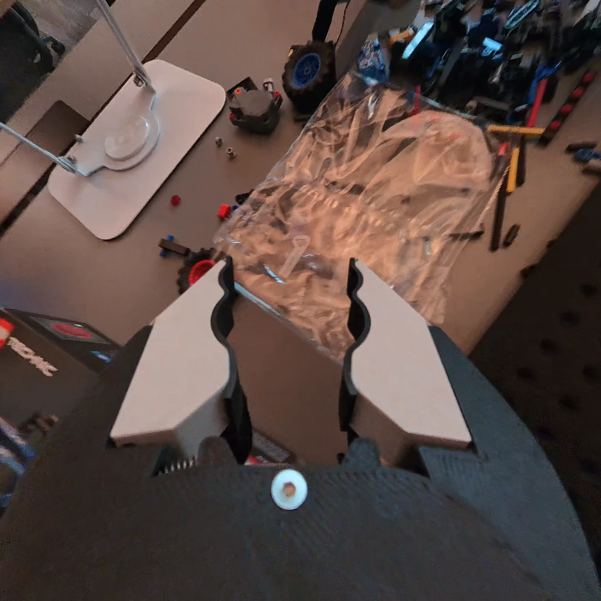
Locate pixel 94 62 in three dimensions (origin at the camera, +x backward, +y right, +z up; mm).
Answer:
(-401, -306, 355)

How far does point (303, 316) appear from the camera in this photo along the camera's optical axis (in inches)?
9.42

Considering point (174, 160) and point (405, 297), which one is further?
point (174, 160)

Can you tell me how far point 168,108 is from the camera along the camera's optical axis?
33.5 centimetres

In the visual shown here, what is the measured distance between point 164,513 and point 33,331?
0.25 metres

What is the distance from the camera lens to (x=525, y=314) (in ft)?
0.62

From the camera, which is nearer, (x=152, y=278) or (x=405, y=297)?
(x=405, y=297)

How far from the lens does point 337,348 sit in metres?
0.23

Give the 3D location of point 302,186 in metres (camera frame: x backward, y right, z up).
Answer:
(-0.262, 0.001, 0.107)

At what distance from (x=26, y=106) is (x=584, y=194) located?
2.300 feet

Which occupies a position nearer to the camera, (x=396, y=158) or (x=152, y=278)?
(x=396, y=158)

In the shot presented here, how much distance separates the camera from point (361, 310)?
0.10m

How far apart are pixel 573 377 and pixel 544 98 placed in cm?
22.1

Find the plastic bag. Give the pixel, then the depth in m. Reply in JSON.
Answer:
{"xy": [356, 201], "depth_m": 0.247}

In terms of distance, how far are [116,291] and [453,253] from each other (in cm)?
32.2

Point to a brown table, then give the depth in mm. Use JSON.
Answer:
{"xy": [268, 20], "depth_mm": 335}

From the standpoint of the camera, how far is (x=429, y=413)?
0.07 metres

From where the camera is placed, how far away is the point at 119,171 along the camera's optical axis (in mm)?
330

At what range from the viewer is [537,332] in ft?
0.60
